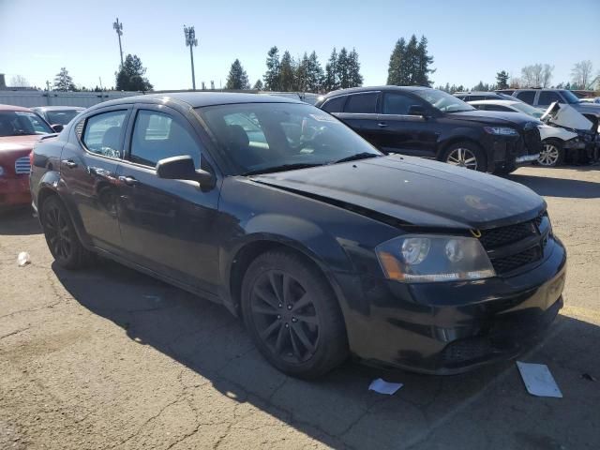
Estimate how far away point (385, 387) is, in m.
2.86
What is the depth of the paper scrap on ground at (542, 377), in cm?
287.5
